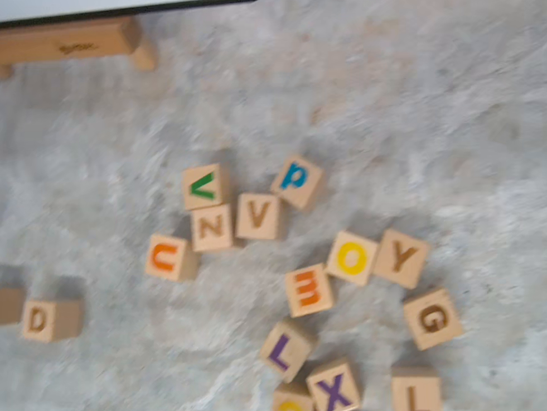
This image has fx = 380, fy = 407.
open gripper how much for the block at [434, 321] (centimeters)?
3.1 cm

